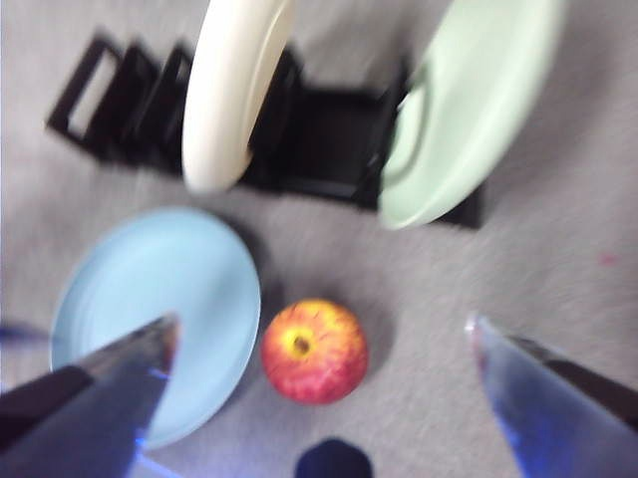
The forward offset of the blue plate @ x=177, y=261 from the gripper's fingertips along the tool axis is 26 cm.
The forward offset of the apple from the gripper's fingertips along the tool axis is 13 cm.
The gripper is lined up with the apple once it moves 1 cm to the left and 10 cm down.
In the photo, the blue plate is found to the left of the gripper.
